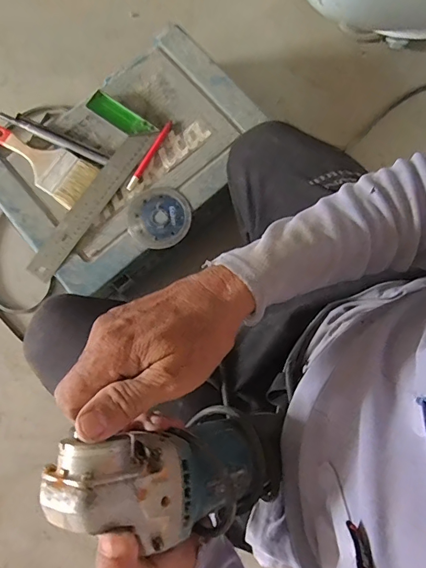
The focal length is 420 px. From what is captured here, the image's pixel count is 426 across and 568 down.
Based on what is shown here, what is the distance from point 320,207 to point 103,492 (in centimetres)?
23.8

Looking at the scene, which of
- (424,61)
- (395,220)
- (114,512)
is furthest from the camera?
(424,61)

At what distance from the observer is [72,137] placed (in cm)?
68.9

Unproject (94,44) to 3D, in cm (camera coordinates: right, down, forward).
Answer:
(-23.8, -48.4, 84.7)

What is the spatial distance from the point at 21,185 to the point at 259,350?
479mm

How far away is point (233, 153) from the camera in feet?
2.048

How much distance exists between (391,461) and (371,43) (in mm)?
861

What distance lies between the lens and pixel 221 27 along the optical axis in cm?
84.5

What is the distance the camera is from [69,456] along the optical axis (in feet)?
0.763

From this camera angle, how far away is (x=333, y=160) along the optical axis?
0.537 m

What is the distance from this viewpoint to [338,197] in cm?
32.1

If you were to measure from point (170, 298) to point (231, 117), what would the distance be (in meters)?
0.515

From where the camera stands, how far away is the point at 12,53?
2.775ft

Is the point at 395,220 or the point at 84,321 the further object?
the point at 84,321

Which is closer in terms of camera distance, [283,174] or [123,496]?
[123,496]

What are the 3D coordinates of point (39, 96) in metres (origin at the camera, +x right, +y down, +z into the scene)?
(-0.351, -0.379, 0.849)

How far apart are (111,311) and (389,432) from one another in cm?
18.5

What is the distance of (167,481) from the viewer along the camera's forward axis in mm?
248

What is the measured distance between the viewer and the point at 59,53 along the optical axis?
85.6cm

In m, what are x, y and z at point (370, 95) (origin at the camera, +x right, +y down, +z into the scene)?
(0.320, -0.383, 0.853)

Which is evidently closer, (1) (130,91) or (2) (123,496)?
(2) (123,496)

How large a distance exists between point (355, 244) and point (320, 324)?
17.9cm

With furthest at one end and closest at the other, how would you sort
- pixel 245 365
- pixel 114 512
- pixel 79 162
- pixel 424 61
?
pixel 424 61, pixel 79 162, pixel 245 365, pixel 114 512
